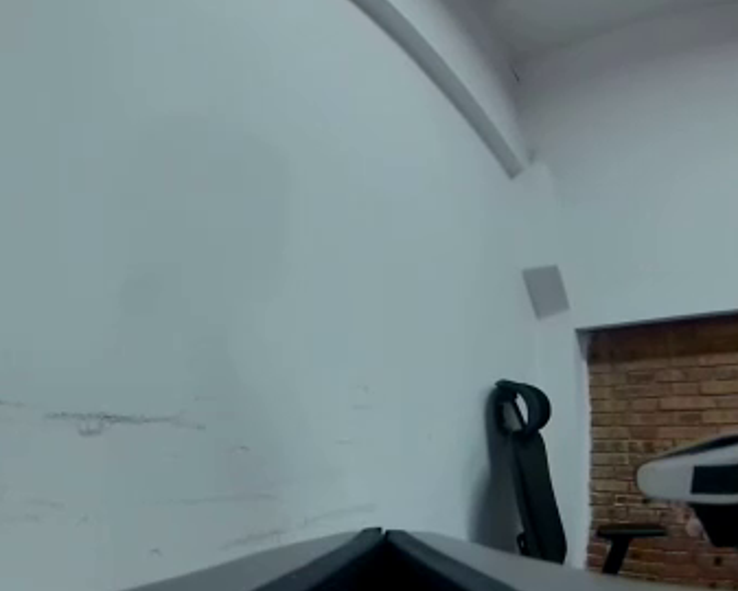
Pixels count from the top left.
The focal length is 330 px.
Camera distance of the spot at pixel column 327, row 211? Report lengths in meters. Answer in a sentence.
I'd estimate 0.58 metres.
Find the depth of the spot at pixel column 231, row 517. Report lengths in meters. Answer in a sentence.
Its depth is about 0.33 metres.
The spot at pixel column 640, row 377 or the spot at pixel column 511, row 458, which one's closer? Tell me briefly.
the spot at pixel column 511, row 458
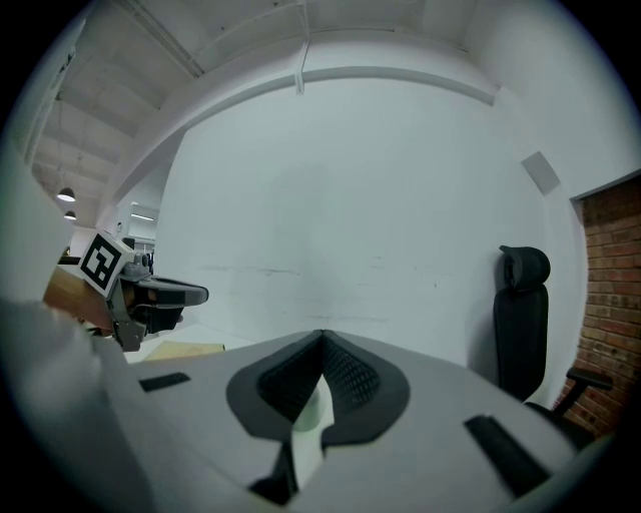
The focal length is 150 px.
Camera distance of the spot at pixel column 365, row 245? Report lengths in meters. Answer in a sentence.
I'd estimate 0.49 metres.
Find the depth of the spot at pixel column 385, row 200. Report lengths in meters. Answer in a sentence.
Its depth is about 0.49 metres.
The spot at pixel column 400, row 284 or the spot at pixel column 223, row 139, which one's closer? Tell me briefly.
the spot at pixel column 400, row 284
